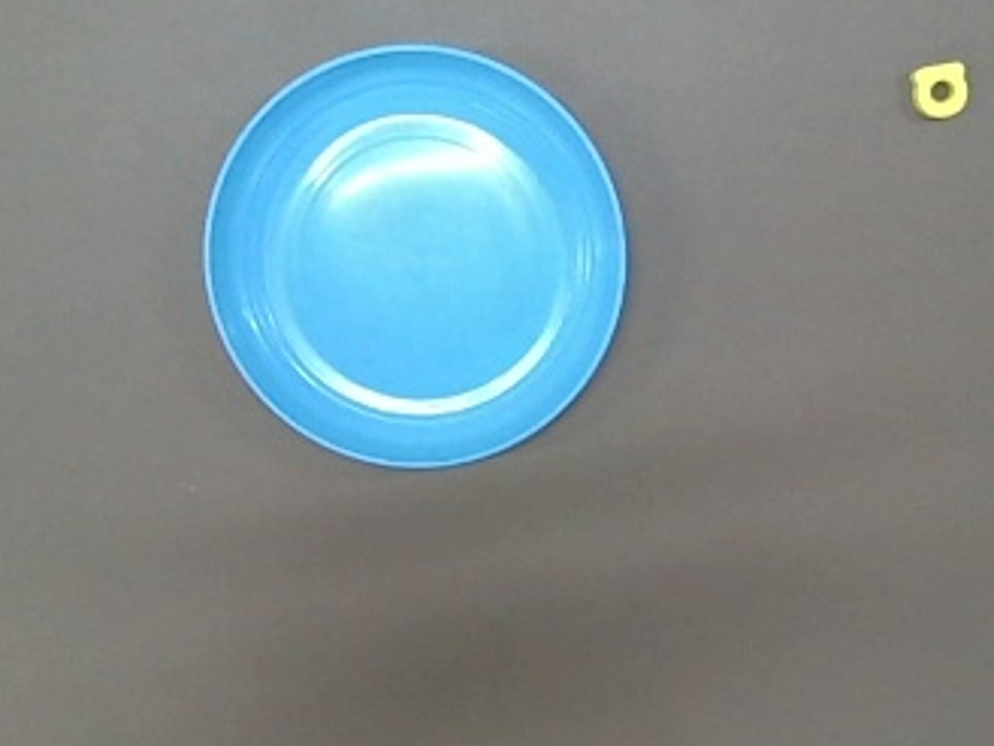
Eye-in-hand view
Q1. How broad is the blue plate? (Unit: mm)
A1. 196 mm.

